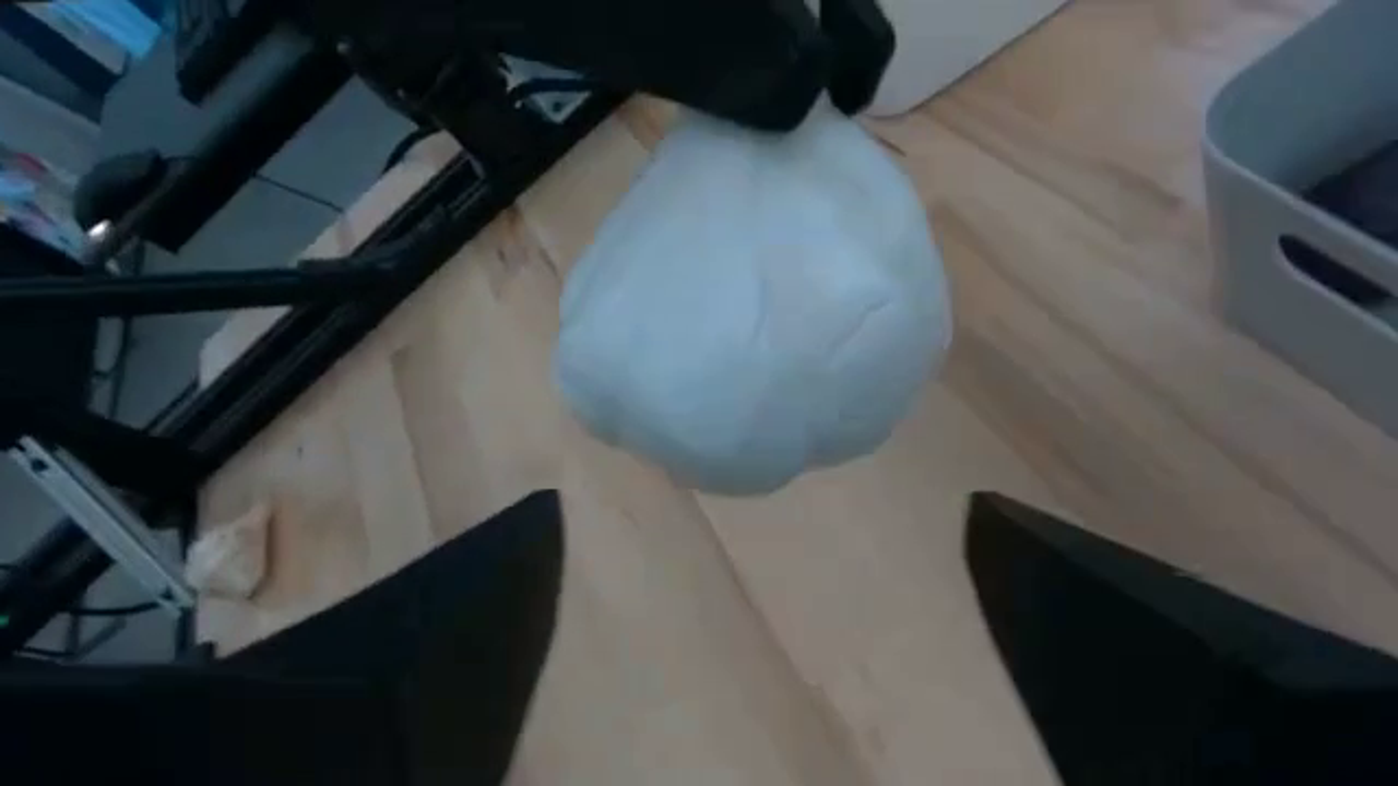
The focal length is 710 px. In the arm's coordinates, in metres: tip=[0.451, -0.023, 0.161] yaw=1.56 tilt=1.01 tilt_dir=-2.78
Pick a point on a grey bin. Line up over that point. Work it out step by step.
Grey bin: pixel (1302, 116)
Where the gripper would land: (775, 519)
Gap right in the image: about 0.132 m
Gap up in the image: about 0.151 m
Image right, in the arm's axes = (cos(yaw), sin(yaw)) = (cos(1.56), sin(1.56)) = (0.011, 1.000)
Image up, in the arm's axes = (-sin(yaw), cos(yaw)) = (-1.000, 0.011)
Move = gap right * image right + gap up * image up = 0.132 * (0.011, 1.000) + 0.151 * (-1.000, 0.011) = (-0.150, 0.134) m
Target = tip + move = (0.451, -0.023) + (-0.150, 0.134) = (0.301, 0.111) m
Distance to move = sqrt((-0.150)^2 + 0.134^2) = 0.201 m
Lined up before moving (within 0.02 m)? 0.201 >= 0.02, so no
